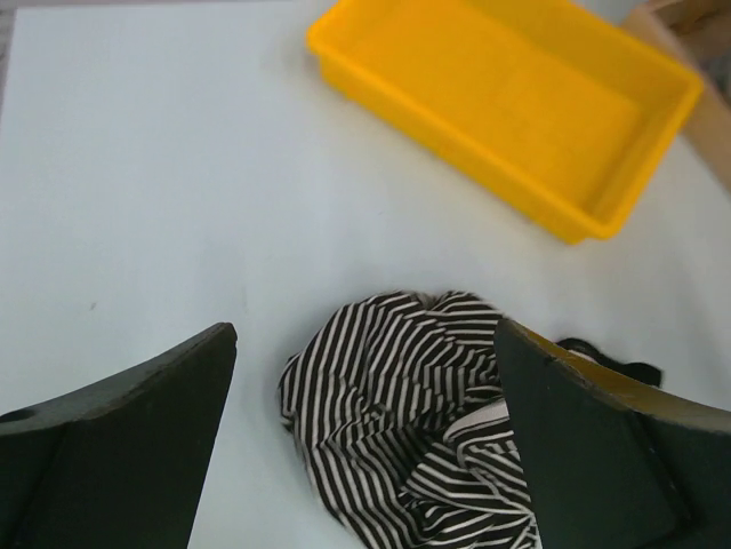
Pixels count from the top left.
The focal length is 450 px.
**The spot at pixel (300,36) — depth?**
approximately 0.538 metres

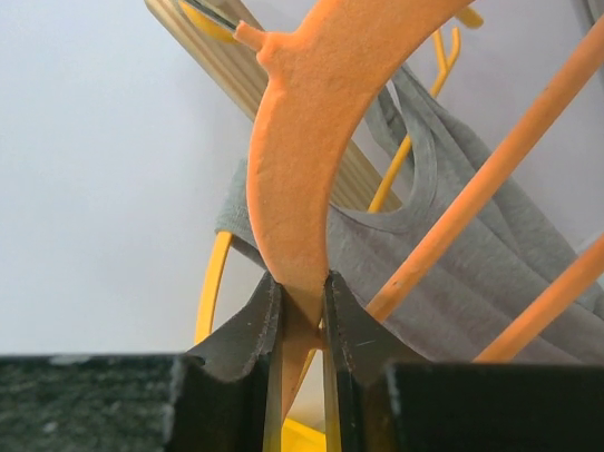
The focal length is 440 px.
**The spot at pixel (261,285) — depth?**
approximately 0.130 metres

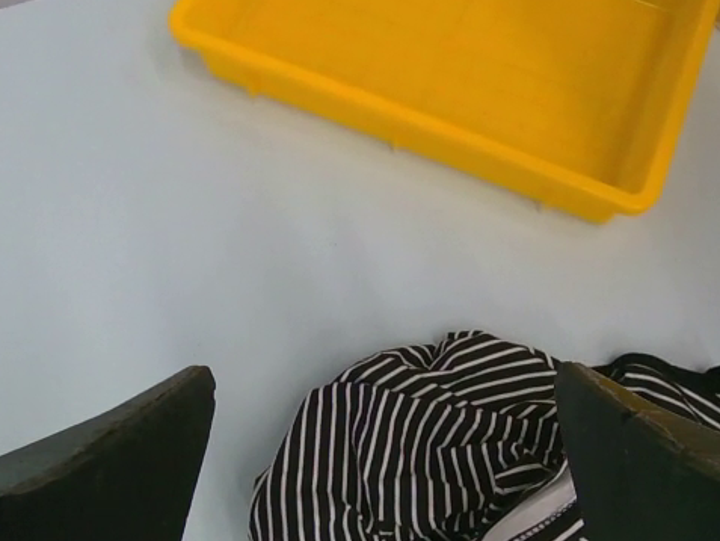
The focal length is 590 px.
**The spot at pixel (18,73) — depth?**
approximately 0.512 metres

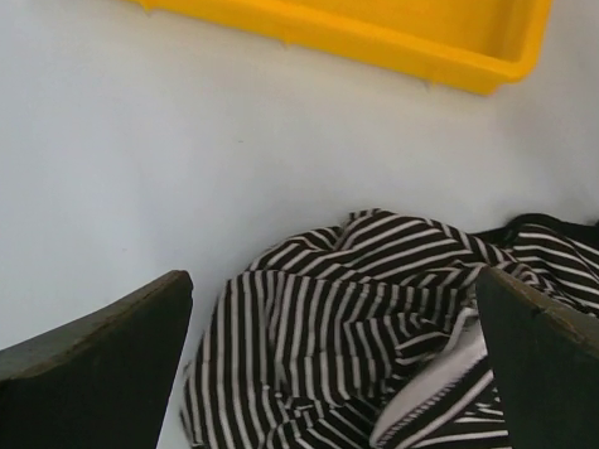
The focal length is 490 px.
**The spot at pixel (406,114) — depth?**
approximately 0.394 metres

